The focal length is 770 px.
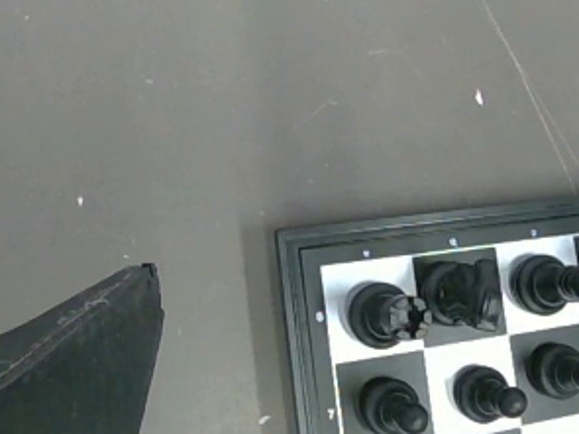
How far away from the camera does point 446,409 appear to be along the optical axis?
0.942ft

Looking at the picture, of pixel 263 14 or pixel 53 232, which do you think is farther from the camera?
pixel 263 14

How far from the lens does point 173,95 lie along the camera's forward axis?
299 millimetres

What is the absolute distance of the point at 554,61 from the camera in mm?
333

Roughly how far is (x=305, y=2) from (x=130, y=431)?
0.220m

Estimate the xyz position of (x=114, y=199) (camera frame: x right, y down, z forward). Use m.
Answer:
(-0.064, -0.007, 0.292)

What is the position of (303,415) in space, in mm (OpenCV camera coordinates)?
(5, 71, 279)

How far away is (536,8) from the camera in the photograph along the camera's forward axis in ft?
1.097

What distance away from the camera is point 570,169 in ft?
1.082

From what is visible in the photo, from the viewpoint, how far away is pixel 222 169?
0.300 metres

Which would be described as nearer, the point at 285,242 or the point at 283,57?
the point at 285,242

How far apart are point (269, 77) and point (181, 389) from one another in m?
0.125

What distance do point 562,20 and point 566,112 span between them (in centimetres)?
4.3

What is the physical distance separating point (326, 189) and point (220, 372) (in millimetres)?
81

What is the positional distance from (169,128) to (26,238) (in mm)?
65

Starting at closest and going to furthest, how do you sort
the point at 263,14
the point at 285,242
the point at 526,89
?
1. the point at 285,242
2. the point at 263,14
3. the point at 526,89

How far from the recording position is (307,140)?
30.8 cm

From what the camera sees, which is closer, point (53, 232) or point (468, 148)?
point (53, 232)

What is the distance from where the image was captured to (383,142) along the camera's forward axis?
31.4 centimetres

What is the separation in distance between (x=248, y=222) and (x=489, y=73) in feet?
0.408

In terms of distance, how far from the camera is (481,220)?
30.0 cm

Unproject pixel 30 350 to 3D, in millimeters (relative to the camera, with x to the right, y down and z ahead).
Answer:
(-33, 17, 104)

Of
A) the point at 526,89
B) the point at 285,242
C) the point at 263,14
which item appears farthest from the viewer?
the point at 526,89
